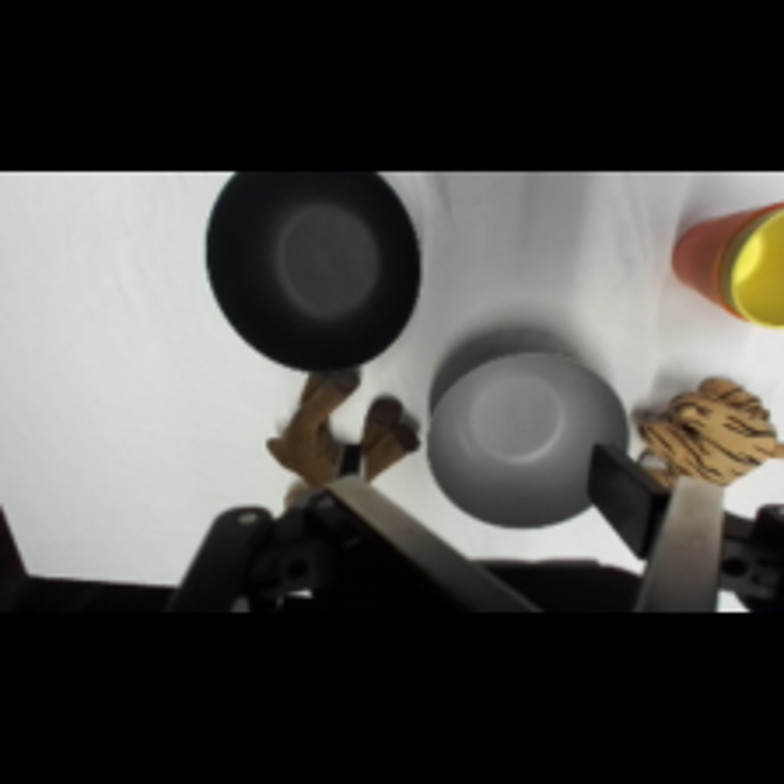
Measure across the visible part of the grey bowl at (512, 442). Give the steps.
Physical span ≈ 16.9 cm
Opposite edges: (477, 515), (572, 363)
Apparent span = √((572 - 477)² + (515 - 363)²) = 179 px
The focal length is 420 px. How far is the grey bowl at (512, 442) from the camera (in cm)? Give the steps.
Distance = focal length · physical span / apparent span = 420 · 16.9 / 179 = 39.7 cm
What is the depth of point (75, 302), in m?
0.433
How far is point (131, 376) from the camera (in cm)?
45.7
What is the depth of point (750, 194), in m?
0.346
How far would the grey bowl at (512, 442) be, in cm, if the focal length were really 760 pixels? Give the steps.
Distance = focal length · physical span / apparent span = 760 · 16.9 / 179 = 71.8 cm
